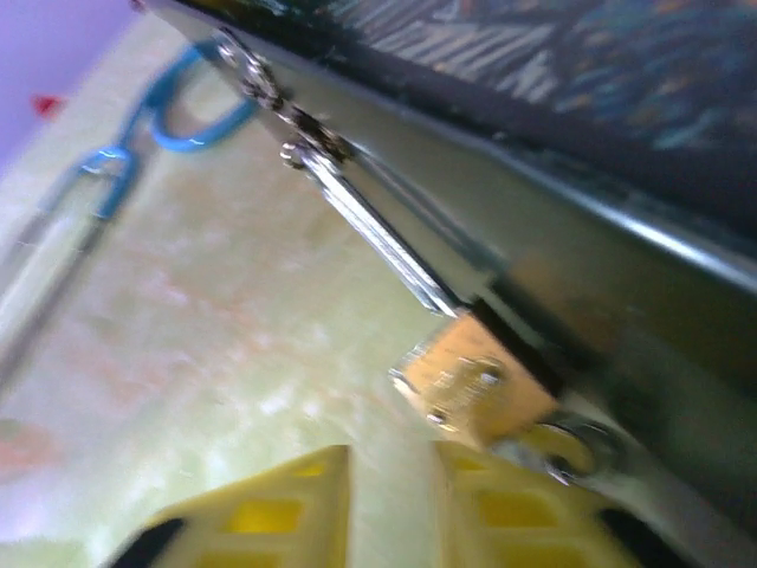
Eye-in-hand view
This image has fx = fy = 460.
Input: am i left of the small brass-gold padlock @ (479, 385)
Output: Yes.
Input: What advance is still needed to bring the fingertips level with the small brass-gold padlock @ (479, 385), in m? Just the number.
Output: 0.005
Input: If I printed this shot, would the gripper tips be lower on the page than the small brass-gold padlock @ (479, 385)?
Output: Yes.
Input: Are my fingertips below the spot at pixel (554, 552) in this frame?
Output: No.
